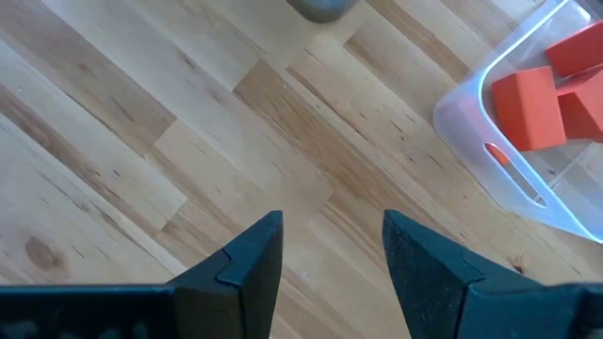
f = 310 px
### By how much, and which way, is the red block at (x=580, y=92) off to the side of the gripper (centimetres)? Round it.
right 20

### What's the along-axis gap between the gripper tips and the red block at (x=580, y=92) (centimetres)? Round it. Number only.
14

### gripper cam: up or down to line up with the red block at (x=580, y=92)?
up

